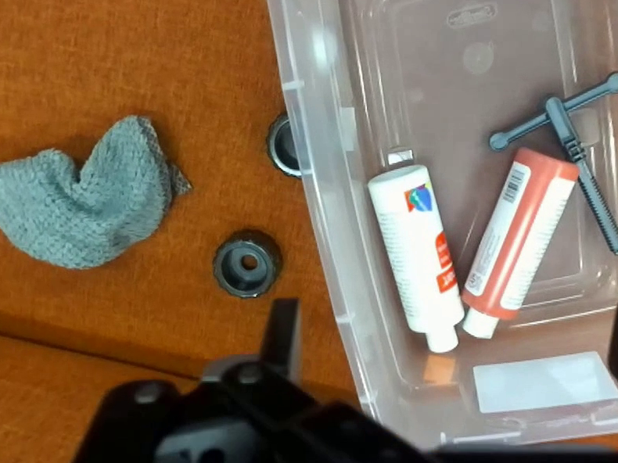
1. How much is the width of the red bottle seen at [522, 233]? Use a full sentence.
The real width of the red bottle seen at [522, 233] is roughly 5.2 cm.
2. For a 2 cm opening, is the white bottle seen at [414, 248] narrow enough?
no
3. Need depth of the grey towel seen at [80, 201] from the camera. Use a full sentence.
From the viewpoint of this photo, the grey towel seen at [80, 201] is 48.1 cm away.
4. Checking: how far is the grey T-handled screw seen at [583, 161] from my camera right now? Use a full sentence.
The distance from the camera to the grey T-handled screw seen at [583, 161] is 47.8 cm.
